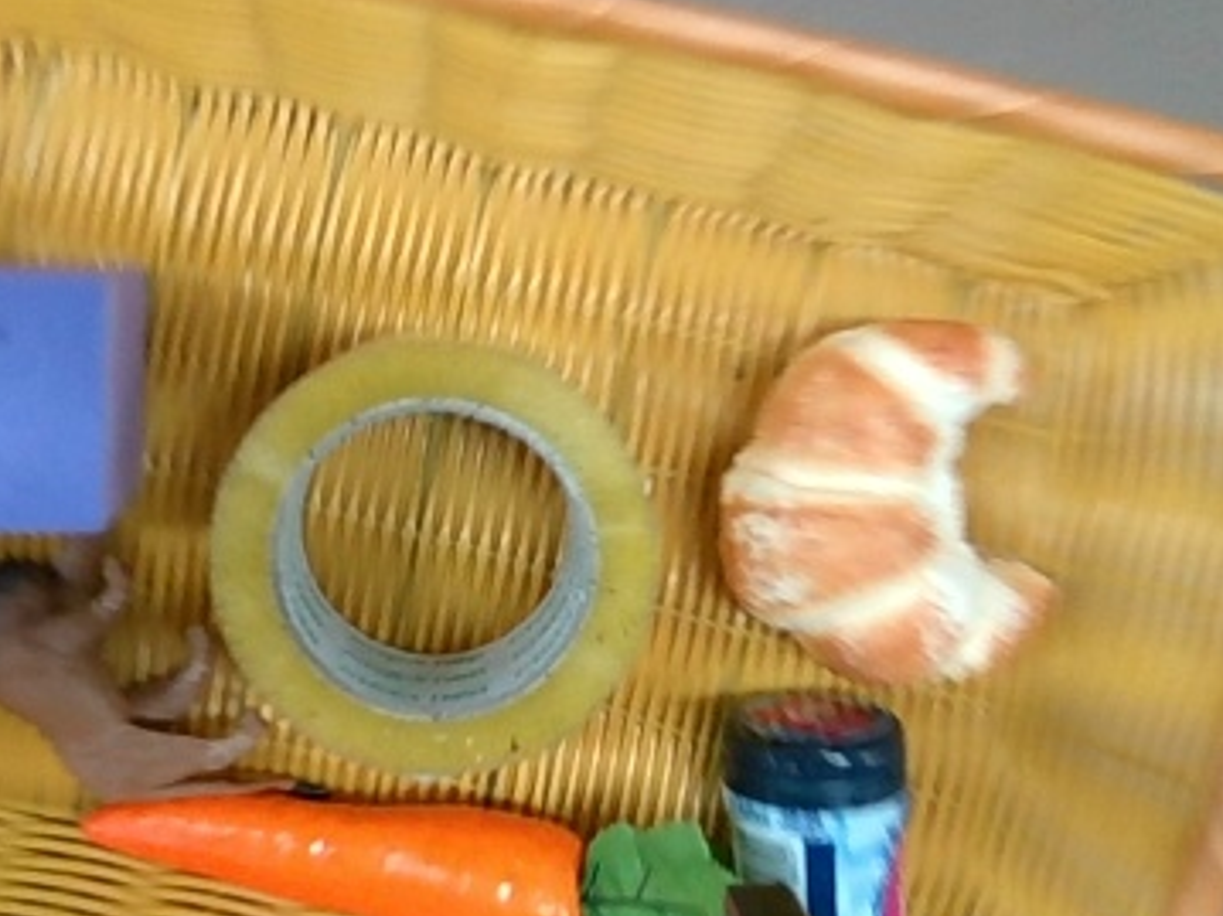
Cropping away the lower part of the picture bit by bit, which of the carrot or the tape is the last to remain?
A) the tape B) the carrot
A

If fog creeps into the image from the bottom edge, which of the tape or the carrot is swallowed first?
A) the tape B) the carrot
B

